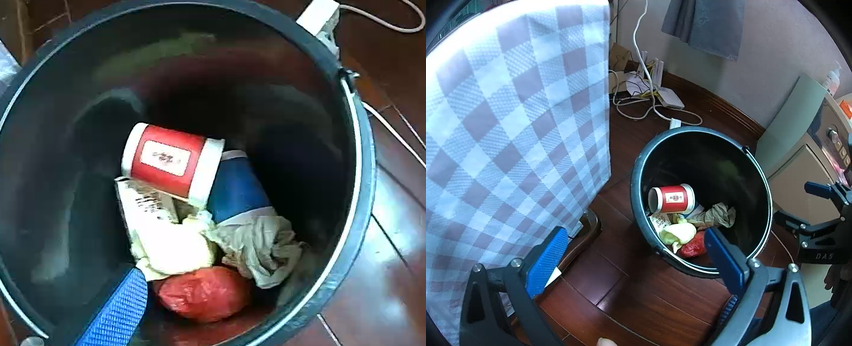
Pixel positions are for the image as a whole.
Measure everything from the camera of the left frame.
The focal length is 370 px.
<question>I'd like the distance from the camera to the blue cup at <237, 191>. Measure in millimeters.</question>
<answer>Roughly 343mm.</answer>
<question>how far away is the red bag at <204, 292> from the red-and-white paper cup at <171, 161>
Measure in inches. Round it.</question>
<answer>My estimate is 4in.</answer>
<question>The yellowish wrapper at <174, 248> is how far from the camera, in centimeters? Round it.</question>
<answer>The camera is 32cm from the yellowish wrapper at <174, 248>.</answer>
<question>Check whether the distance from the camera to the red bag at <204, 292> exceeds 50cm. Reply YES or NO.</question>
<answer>NO</answer>
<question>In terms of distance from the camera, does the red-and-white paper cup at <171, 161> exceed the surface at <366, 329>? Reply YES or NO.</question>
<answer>NO</answer>
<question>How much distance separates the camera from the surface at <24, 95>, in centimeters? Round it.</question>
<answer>I'd estimate 23cm.</answer>
